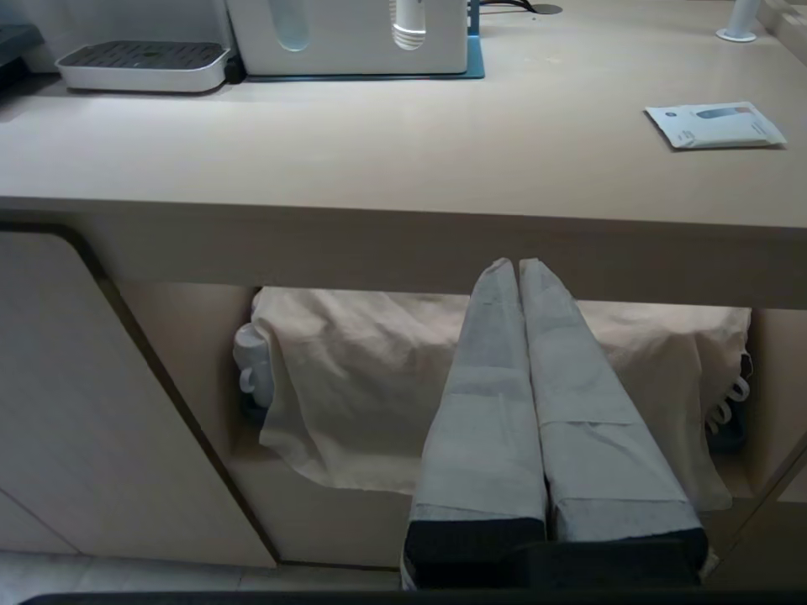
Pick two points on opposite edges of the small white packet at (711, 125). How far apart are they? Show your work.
True size ~ 12.1 cm
Opposite edges: (661, 129), (772, 122)
Size in the image = sqrt((772 - 661)**2 + (129 - 122)**2) = 111 px
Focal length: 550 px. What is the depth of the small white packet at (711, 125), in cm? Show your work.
Depth = focal length * true size / size in the image = 550 * 12.1 / 111 = 60.0 cm
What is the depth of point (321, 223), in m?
0.49
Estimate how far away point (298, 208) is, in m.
0.48
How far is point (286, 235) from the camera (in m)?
0.50
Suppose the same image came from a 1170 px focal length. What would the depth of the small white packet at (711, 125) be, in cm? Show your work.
Depth = focal length * true size / size in the image = 1170 * 12.1 / 111 = 127.5 cm
